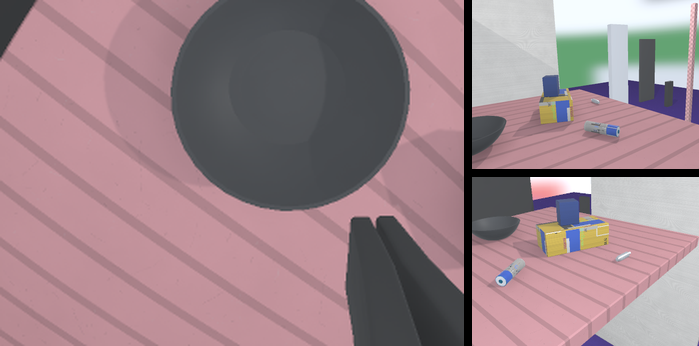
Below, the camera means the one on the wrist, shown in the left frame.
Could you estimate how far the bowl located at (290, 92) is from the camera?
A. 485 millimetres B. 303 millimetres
B

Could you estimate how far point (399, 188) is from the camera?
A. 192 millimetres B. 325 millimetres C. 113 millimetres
B

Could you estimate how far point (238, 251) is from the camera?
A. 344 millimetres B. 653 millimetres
A

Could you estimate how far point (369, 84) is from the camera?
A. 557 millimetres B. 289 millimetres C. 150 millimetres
B

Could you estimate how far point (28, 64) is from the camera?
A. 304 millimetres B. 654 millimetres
A

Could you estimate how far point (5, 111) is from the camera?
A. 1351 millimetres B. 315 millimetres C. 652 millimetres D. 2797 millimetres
B

